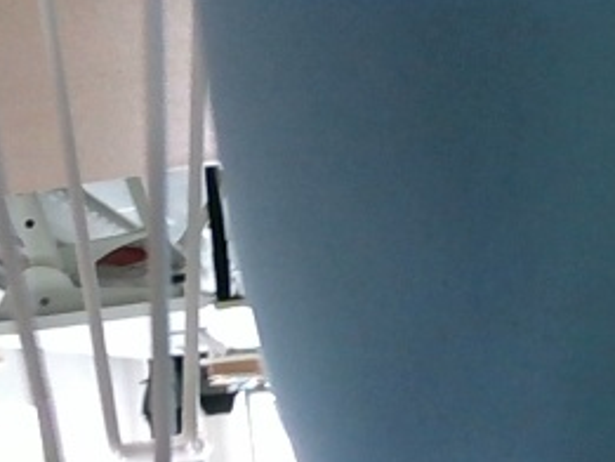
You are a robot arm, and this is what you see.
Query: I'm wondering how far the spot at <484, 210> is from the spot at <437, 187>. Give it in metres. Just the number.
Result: 0.006
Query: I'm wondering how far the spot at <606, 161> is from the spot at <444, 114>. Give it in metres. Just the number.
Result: 0.018
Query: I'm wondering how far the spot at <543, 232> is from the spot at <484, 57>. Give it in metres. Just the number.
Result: 0.020
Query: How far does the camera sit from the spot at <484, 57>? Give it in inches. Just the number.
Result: 4.0
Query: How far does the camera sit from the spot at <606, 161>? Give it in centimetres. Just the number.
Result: 10.2
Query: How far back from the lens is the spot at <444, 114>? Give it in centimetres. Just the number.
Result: 10.2
